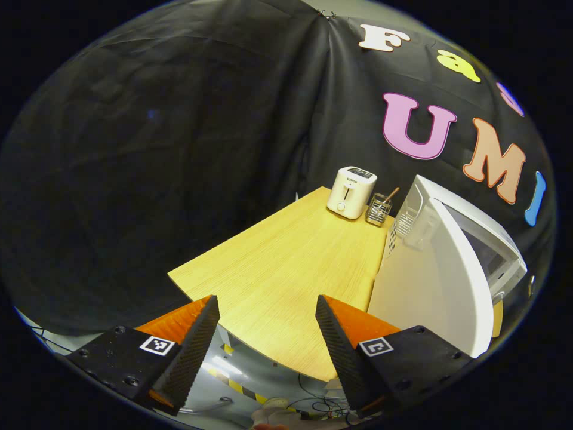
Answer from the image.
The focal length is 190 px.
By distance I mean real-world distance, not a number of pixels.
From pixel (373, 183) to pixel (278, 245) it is 17.6 inches.
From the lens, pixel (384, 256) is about 18.4 inches away.
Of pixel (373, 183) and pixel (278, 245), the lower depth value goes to pixel (278, 245).
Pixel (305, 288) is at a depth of 13.6 inches.
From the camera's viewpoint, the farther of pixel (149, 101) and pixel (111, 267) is pixel (111, 267).
